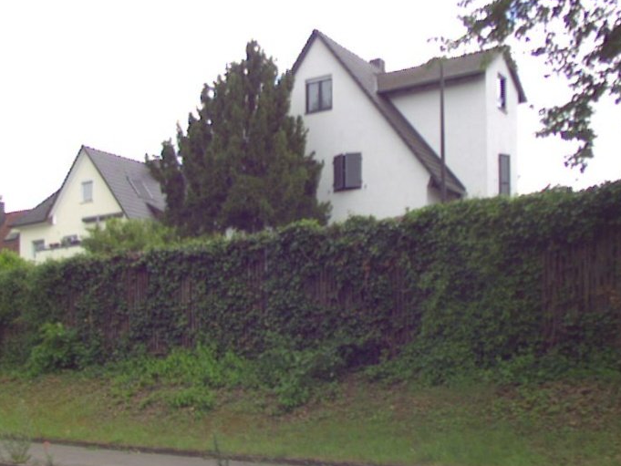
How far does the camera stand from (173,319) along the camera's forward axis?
2102 cm

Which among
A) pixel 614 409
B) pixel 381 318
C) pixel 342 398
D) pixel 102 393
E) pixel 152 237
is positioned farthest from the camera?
pixel 152 237

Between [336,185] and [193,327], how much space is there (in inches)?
536

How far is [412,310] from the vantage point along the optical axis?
17.4 metres

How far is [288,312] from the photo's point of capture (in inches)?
751

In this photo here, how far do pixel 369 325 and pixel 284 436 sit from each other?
3208 mm

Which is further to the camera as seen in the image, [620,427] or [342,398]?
[342,398]

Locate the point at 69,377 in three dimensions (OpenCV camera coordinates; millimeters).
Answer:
(-5944, 3455, 21857)

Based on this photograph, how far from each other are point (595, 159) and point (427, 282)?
5515 millimetres

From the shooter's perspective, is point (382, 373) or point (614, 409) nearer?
point (614, 409)

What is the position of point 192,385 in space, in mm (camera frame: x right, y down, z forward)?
(-2464, 3098, 18730)

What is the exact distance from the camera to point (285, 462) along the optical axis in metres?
13.5

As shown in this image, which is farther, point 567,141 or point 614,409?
point 614,409

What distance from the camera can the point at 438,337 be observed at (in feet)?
54.3

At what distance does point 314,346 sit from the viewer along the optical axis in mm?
18534

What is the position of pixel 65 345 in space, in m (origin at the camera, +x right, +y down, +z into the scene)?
(-6.19, 2.73, 22.45)

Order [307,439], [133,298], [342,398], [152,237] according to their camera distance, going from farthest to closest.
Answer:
[152,237] > [133,298] > [342,398] > [307,439]

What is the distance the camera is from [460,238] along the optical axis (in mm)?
16662

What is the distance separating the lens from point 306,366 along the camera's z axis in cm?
1826

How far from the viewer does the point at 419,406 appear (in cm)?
1533

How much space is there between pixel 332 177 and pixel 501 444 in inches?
842

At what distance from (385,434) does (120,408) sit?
7.08m

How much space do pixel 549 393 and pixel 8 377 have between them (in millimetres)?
15282
